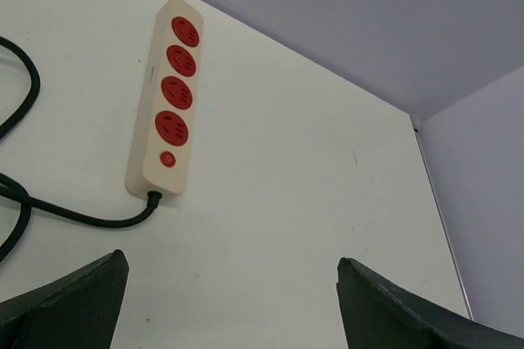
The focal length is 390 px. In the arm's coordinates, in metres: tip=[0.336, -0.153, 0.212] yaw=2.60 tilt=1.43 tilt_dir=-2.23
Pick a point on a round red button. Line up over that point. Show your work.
Round red button: at (169, 160)
Where the gripper would land: (73, 342)
Gap right in the picture ≈ 0.038 m
Gap up in the picture ≈ 0.160 m
Picture right, in the arm's axes = (cos(yaw), sin(yaw)) = (cos(2.60), sin(2.60)) = (-0.857, 0.516)
Picture up, in the arm's axes = (-sin(yaw), cos(yaw)) = (-0.516, -0.857)
Move = gap right * picture right + gap up * picture up = 0.038 * (-0.857, 0.516) + 0.160 * (-0.516, -0.857) = (-0.115, -0.118) m
New position = tip + move = (0.336, -0.153) + (-0.115, -0.118) = (0.221, -0.271) m
Distance to move = sqrt((-0.115)^2 + (-0.118)^2) = 0.165 m
Lined up before the move (within 0.02 m)? 0.165 >= 0.02, so no
